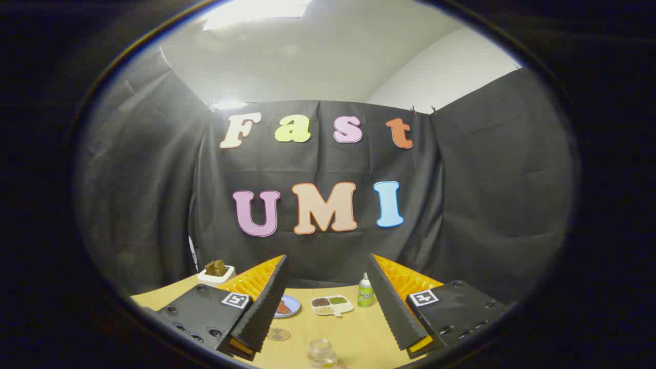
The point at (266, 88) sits one hundred sixty-three centimetres from the camera.
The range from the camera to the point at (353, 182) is eighty-nine centimetres.
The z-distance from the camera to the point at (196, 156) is eighty-eight centimetres.
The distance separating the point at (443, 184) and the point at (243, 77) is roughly two hundred thirty-five centimetres.
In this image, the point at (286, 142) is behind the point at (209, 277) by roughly fifty-three centimetres.
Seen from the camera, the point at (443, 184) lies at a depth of eighty-seven centimetres.
